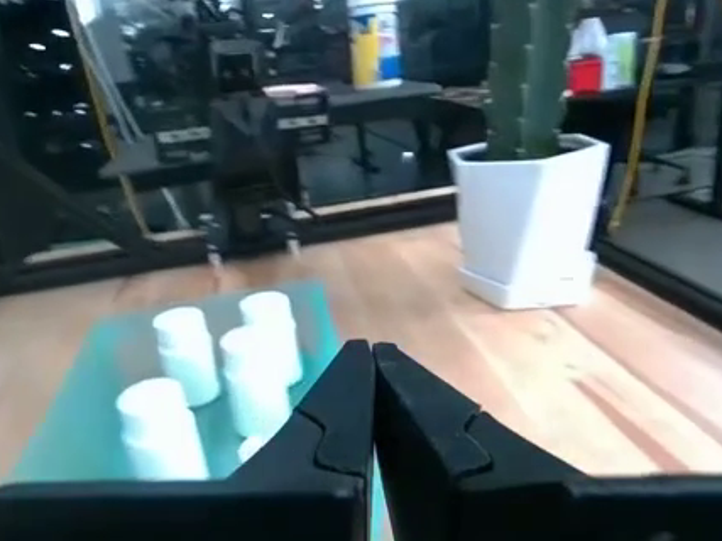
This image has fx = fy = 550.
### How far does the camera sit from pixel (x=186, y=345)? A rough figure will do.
41 centimetres

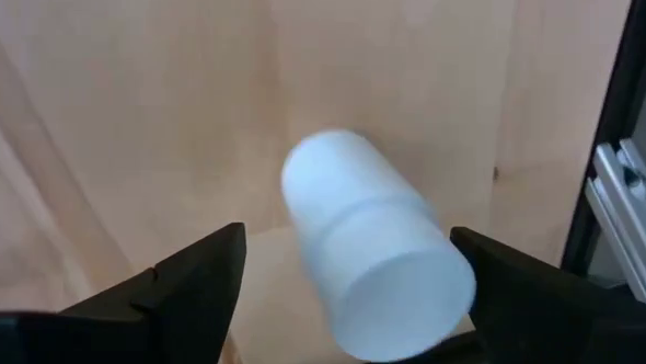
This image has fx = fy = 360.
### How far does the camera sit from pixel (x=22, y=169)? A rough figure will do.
12 centimetres

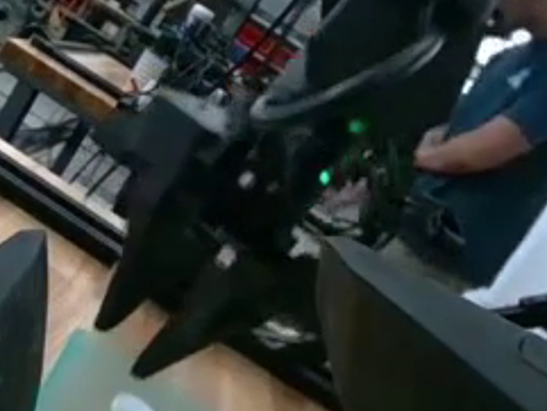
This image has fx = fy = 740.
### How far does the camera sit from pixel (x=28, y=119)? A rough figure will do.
201 centimetres

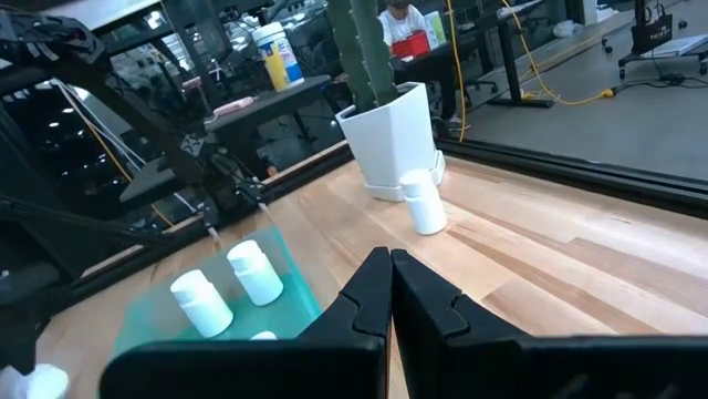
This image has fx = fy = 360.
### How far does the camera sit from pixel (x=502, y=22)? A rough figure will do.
318 centimetres

